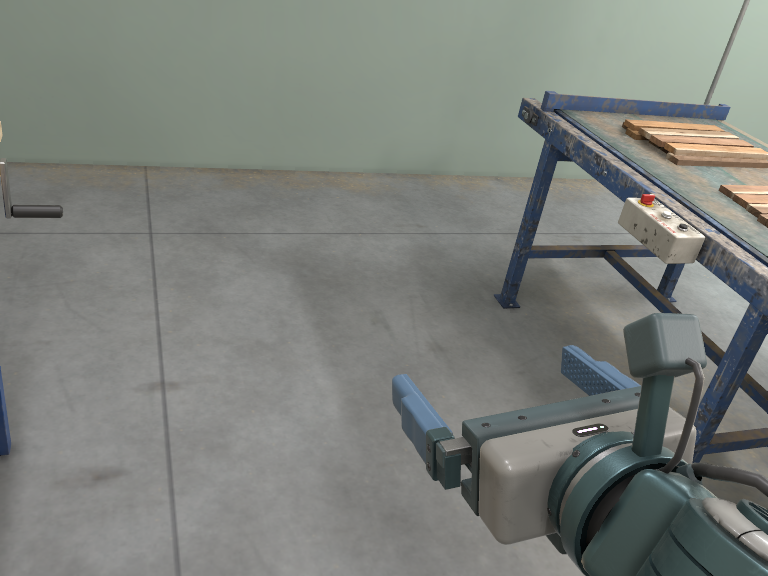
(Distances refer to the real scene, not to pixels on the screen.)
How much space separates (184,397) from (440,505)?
0.844 metres

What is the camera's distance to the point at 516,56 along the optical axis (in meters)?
3.891

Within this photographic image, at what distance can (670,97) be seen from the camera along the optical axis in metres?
4.327

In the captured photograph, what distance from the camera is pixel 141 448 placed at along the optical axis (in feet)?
6.701

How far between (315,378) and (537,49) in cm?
240.3

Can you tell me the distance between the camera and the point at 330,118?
3771mm

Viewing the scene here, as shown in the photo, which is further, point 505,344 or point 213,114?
point 213,114

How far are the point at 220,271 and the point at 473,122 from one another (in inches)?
71.59

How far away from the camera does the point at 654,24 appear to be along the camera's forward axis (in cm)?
403.1

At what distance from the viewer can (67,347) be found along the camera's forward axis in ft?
7.738

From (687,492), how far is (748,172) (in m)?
2.449

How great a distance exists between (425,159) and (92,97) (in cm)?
173.2

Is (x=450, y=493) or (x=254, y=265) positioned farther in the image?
(x=254, y=265)

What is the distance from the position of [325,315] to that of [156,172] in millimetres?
1390

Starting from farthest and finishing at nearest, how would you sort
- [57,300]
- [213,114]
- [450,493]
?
[213,114]
[57,300]
[450,493]

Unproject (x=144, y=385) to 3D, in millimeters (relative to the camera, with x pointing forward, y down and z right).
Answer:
(2264, 302, -743)

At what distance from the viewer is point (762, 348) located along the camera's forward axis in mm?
3064

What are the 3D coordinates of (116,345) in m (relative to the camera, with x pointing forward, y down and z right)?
(2.406, 0.190, -0.882)

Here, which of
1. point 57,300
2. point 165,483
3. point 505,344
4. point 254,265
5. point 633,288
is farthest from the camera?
point 633,288

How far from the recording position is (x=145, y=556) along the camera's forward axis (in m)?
1.753

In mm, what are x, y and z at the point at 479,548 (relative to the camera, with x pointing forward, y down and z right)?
(1934, 690, 253)

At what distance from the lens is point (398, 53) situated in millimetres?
3690

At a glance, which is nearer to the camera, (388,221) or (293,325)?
(293,325)
